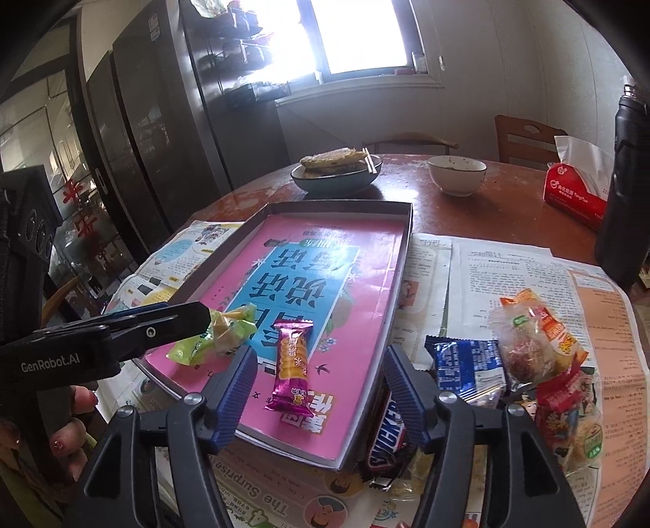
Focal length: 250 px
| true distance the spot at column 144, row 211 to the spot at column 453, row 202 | 58.9 in |
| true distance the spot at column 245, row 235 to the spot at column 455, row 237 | 11.4 in |
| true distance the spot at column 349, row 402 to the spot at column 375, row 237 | 8.1 in |
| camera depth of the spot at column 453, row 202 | 14.5 in |
